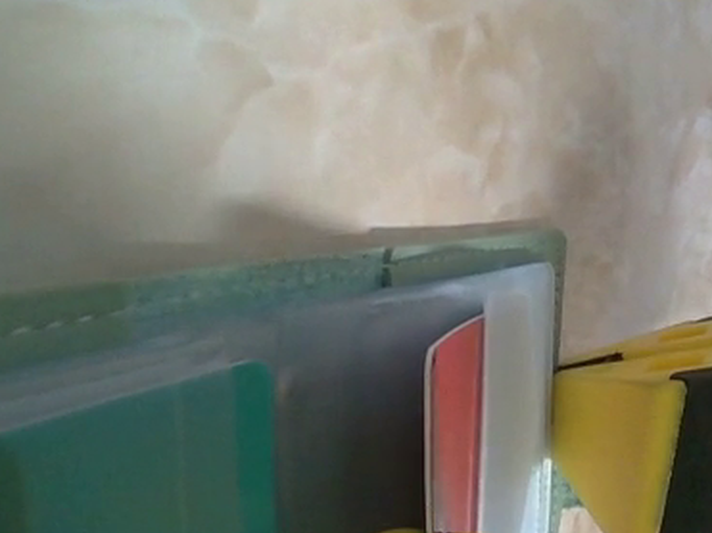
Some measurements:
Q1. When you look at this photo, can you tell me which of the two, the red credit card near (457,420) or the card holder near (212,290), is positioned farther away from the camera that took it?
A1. The more distant is the red credit card.

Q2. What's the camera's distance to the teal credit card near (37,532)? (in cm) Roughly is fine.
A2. Somewhere near 7 cm.

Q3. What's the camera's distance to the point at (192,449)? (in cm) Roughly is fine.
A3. The depth is 8 cm.

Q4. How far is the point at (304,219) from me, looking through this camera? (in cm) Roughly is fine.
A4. 10 cm.

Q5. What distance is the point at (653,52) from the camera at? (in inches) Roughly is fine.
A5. About 7 in.

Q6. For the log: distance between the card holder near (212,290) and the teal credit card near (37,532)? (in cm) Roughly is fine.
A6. I get 3 cm.

